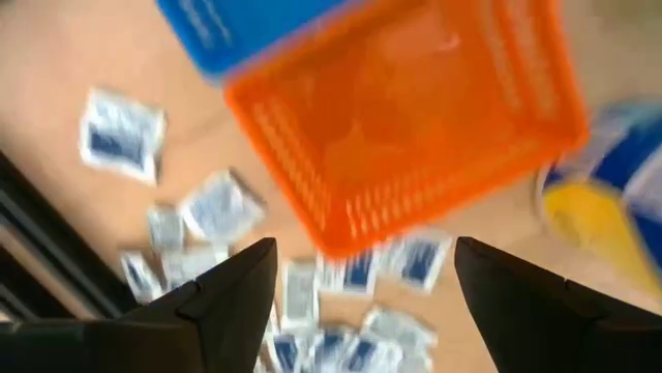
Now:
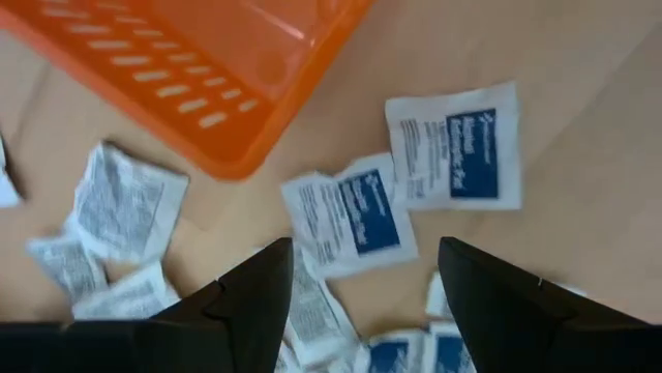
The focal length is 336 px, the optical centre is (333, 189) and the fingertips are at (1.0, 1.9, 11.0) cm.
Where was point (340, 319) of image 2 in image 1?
[315, 312]
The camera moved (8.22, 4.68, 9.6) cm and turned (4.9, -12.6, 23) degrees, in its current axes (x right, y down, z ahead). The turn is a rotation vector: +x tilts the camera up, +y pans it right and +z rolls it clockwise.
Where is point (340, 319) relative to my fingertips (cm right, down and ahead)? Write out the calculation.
Match in image 1: (315, 312)
Lens distortion: small
With the camera's turn undone = (315, 312) rotated by (-4.9, 12.6, -23) degrees = (447, 331)
Shift in x = 447 - 340 = 107 px
Pixels from centre = 447 - 333 = 114 px
Depth = (focal length * move right - pixels from centre * move ahead) / shift = (336 * 8.22 - 114 * 9.6) / 107 = (2761.92 - 1094.4) / 107 = 1667.52 / 107 = 15.6 cm
Right of the camera = (x - centre x) * depth / focal length = (340 - 333) * 15.6 / 336 = 0.3 cm
Down from the camera = (y - centre y) * depth / focal length = (319 - 189) * 15.6 / 336 = 6.0 cm
From the fingertips = (right, down, depth) - fingertips = (0.3, 6.0, 15.6) - (1.0, 1.9, 11.0) = (-0.7, 4.1, 4.6) cm
Between the fingers? no
